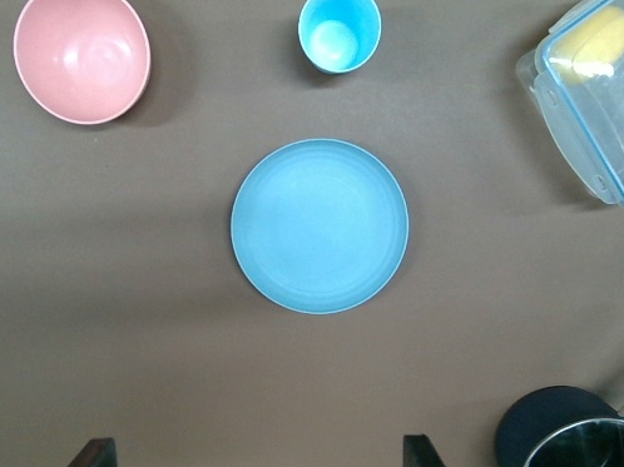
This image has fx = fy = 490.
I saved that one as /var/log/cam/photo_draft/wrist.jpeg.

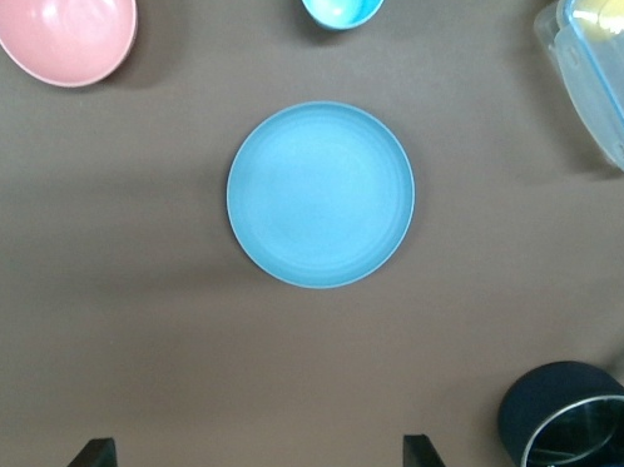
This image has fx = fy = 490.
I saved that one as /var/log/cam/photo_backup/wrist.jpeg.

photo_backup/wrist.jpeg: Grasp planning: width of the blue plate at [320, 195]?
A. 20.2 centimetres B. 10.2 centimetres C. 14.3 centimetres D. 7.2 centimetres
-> A
